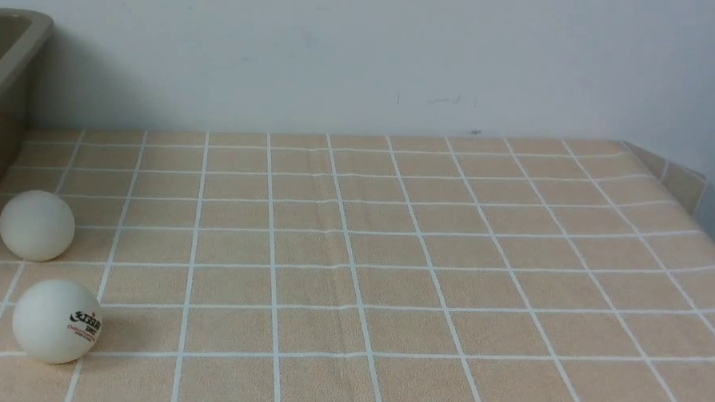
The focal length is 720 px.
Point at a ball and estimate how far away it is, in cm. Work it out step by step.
Location: (36, 219)
Edge pixels: (37, 190), (37, 260)
Size in pixels = 260 − 190 = 70 px
Real size ≈ 4.0 cm
Depth = focal length × real size ÷ size in pixels = 720 × 4.0 ÷ 70 = 41.1 cm
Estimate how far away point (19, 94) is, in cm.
49.1
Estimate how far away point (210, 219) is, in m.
0.470
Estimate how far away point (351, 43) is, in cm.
55.0
